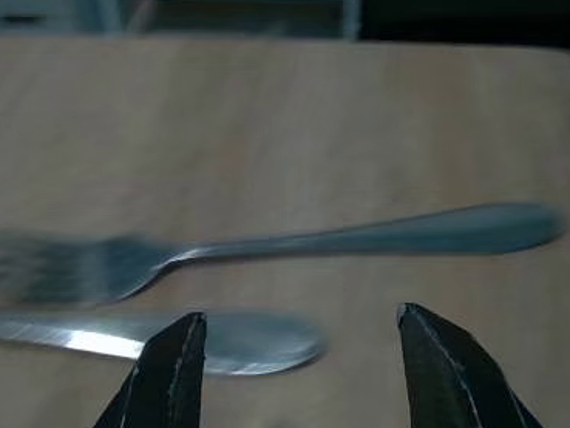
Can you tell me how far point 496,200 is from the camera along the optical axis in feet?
0.763

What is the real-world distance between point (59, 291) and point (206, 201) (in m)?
0.063

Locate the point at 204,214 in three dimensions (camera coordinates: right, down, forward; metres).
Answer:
(-0.029, 0.000, 0.226)

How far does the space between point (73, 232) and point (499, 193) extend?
153 millimetres

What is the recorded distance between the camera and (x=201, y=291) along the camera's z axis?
7.90 inches

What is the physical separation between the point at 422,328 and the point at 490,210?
0.146 meters

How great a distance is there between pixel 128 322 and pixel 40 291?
0.032 meters

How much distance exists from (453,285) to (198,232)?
0.283ft

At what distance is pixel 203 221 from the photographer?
223mm

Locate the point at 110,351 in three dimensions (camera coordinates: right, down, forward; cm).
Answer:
(-5.0, 4.0, 17.9)

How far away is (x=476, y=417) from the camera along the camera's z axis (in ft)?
0.225

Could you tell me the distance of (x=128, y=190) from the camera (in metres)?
0.235

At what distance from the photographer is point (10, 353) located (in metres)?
0.179

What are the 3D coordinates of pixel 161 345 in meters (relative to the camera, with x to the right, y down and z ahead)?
(-0.017, 0.018, 0.083)

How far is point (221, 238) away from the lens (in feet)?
0.710

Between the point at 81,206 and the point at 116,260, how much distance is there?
1.35 inches

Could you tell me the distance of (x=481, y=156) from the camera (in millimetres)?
252

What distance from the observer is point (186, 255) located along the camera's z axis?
0.208 meters
